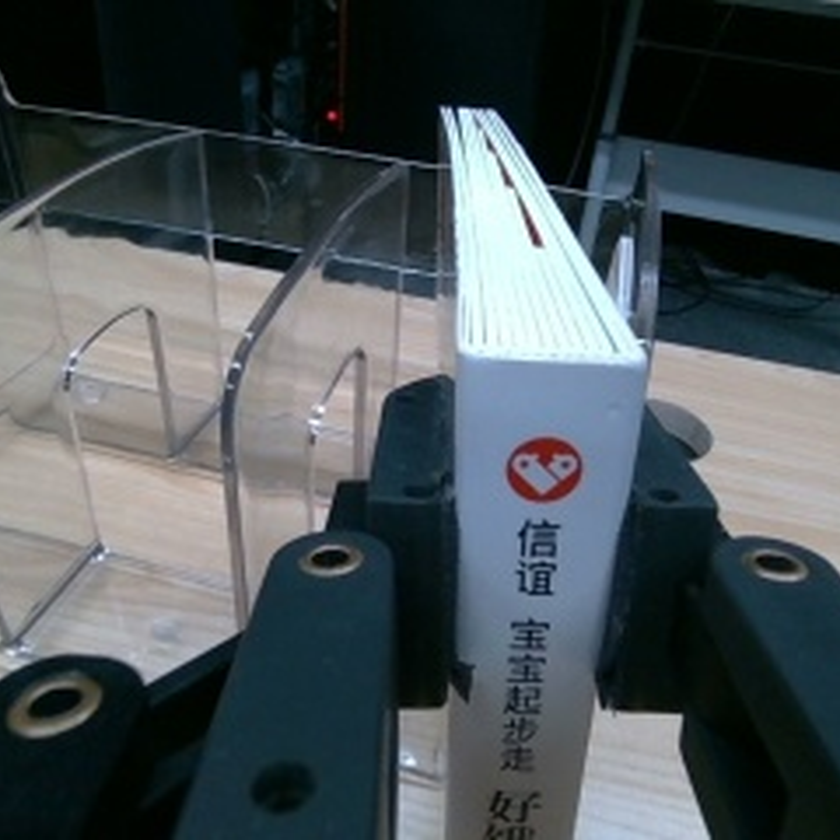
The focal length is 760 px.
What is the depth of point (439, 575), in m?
0.077
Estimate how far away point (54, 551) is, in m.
0.241
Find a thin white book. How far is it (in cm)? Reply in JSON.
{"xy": [544, 435], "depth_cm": 7.0}
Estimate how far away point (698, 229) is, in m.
1.818
